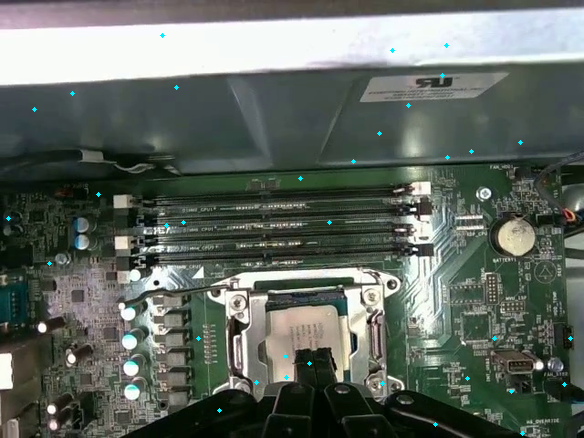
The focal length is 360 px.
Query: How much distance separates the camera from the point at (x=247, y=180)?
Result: 19.5cm
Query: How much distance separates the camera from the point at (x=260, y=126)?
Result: 11.5cm
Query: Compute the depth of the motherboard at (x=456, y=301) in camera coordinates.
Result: 19.6cm
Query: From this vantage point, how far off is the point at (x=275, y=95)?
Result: 8.9cm
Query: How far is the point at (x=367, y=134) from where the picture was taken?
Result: 12.9cm
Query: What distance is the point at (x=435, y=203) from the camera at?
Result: 19.6cm
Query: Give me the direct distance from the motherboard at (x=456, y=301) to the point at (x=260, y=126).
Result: 14.8cm
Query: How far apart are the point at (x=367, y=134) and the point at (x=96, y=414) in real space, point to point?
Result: 20.2cm
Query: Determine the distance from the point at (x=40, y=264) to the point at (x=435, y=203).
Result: 21.8cm
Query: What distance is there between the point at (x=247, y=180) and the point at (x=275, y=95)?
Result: 10.8cm
